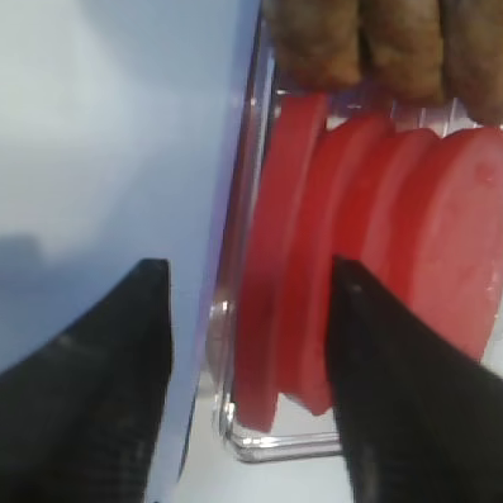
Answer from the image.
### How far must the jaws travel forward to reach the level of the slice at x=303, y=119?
0.032 meters.

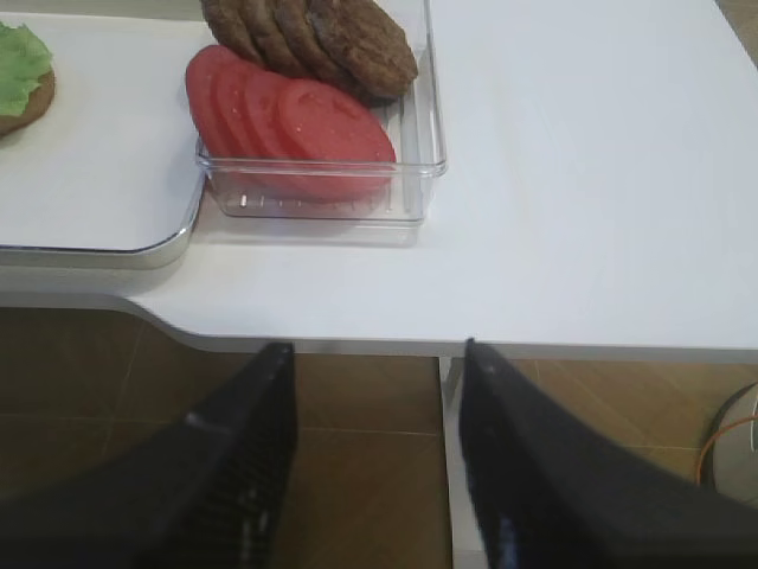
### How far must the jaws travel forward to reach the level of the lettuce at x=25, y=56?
0.308 meters.

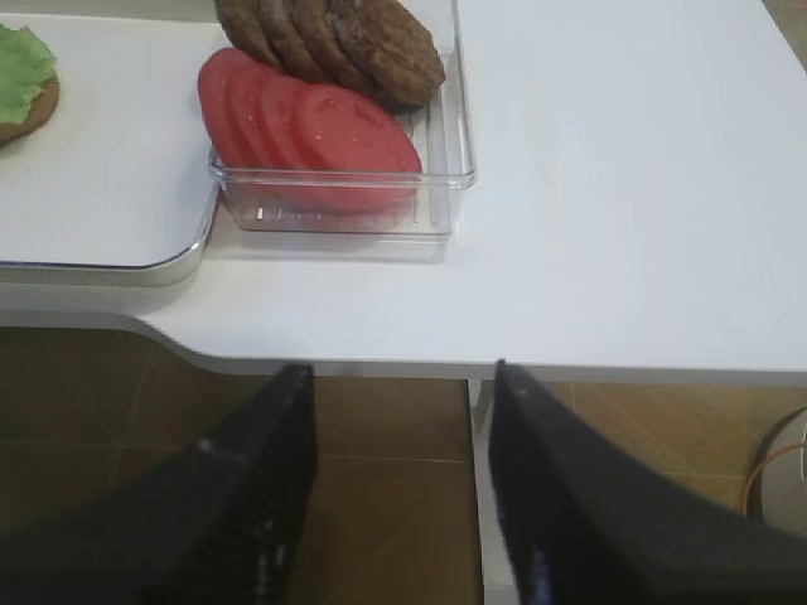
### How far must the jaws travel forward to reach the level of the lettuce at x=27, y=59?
0.309 meters.

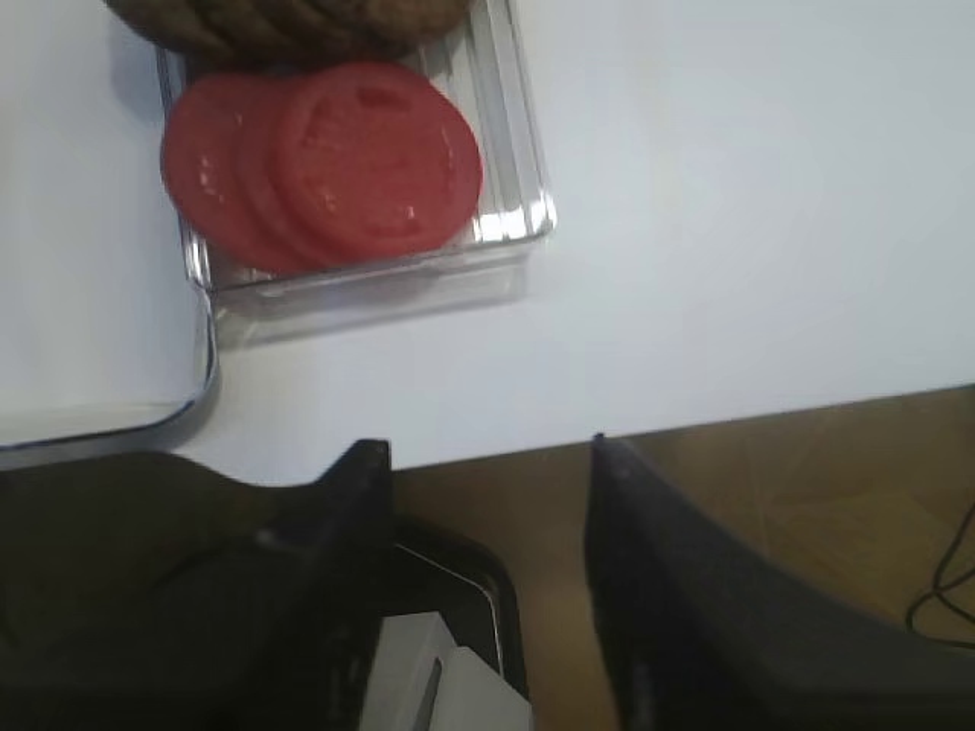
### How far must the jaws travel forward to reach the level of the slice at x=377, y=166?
0.190 meters.

